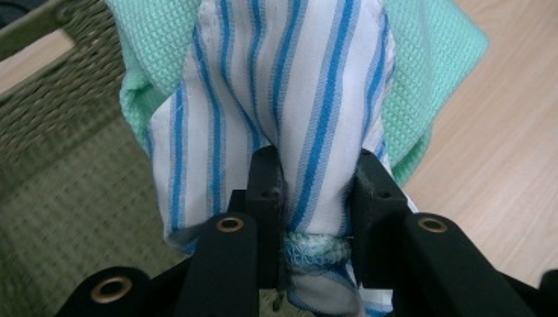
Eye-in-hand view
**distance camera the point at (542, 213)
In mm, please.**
303 mm.

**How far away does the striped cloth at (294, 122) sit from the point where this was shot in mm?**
86 mm.

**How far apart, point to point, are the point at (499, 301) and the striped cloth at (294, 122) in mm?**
56 mm.

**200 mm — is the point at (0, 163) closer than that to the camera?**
No.

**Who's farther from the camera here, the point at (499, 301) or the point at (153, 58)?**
The point at (153, 58).

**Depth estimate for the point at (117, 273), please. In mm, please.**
62 mm.

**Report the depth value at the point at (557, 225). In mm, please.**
299 mm.

